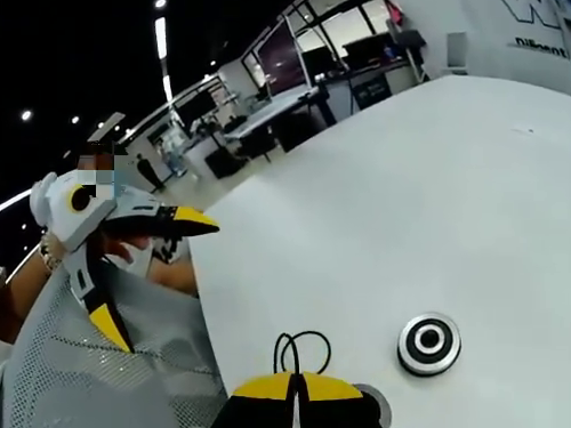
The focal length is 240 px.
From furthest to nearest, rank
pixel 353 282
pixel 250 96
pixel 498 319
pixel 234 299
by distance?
pixel 250 96 → pixel 234 299 → pixel 353 282 → pixel 498 319

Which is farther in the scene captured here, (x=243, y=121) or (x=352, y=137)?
(x=243, y=121)

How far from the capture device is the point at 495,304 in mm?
118

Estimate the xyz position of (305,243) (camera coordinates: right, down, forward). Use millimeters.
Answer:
(23, 34, 275)

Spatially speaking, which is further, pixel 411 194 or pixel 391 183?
pixel 391 183

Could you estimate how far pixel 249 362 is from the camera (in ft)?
0.594

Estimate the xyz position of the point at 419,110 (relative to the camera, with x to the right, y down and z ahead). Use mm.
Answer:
(305, -259, 471)

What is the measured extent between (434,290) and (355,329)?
2.76 inches

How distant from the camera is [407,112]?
48.7 centimetres

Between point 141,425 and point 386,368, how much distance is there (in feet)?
0.681

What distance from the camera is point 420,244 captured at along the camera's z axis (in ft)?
0.644

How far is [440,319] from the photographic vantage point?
11.9cm

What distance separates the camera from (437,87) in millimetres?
597

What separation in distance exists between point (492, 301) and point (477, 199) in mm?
126

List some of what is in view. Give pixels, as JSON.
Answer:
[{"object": "black rubber ring", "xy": [303, 350]}]

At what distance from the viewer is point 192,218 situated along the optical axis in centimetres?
22.2

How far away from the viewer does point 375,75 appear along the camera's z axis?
1.705 m

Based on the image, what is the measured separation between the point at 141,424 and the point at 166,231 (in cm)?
18.7
